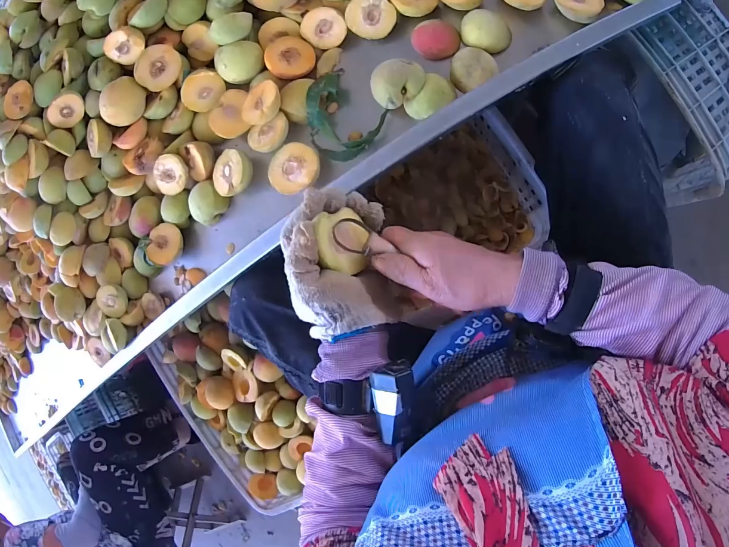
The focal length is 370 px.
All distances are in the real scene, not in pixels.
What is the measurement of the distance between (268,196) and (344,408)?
11.07 inches

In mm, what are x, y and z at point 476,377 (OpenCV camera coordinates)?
(109, 100, 334)

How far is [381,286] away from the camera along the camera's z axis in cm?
33.0

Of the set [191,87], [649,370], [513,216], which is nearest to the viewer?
[649,370]

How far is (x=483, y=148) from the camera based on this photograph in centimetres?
61.1

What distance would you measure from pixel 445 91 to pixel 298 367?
33.8 centimetres

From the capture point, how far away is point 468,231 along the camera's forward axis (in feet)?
2.036

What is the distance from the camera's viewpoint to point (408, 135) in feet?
1.106

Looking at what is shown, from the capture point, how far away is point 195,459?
102.8 cm

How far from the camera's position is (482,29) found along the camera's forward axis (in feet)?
1.061

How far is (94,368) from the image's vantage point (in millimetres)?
555

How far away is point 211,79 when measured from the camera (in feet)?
1.301

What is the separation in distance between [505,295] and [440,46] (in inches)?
11.79

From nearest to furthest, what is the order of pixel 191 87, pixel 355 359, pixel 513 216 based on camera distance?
pixel 355 359 < pixel 191 87 < pixel 513 216

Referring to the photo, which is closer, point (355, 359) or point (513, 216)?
point (355, 359)

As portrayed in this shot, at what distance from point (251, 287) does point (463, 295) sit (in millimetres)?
253

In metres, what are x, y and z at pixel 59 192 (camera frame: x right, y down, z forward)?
(-0.477, -0.131, 0.418)

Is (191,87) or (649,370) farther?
(191,87)

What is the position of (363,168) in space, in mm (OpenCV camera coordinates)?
(-1, -103, 351)

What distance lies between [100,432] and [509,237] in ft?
3.352

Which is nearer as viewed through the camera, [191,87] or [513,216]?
[191,87]

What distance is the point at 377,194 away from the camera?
0.669 meters

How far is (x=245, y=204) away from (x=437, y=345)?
11.73 inches
